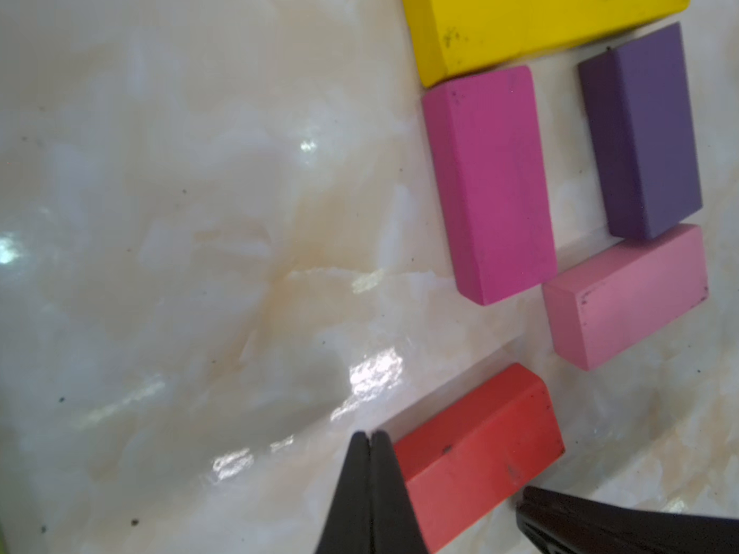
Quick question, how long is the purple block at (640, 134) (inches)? Approximately 2.3 in.
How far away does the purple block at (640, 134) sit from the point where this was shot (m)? Approximately 0.113 m.
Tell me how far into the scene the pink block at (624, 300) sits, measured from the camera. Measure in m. Approximately 0.121 m.
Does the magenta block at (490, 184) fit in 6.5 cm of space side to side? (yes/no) Yes.
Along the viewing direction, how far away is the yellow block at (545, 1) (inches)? Approximately 3.8 in.
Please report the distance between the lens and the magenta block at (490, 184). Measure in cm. Approximately 9.9 cm.
